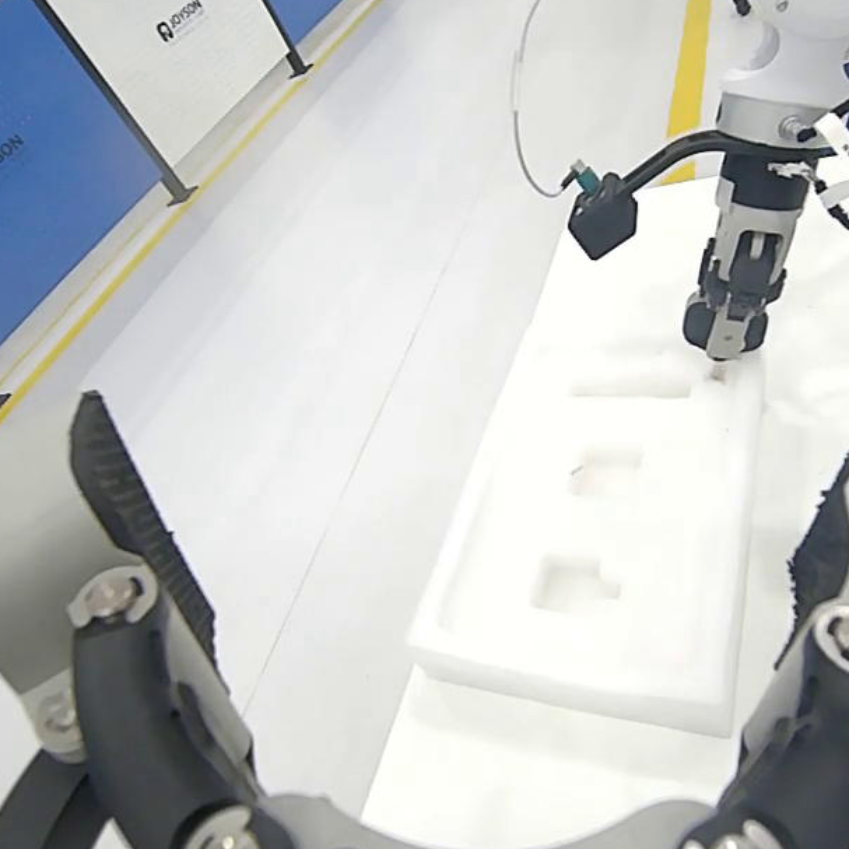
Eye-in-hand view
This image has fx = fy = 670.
- true width of the tray at (669, 631): 20 centimetres
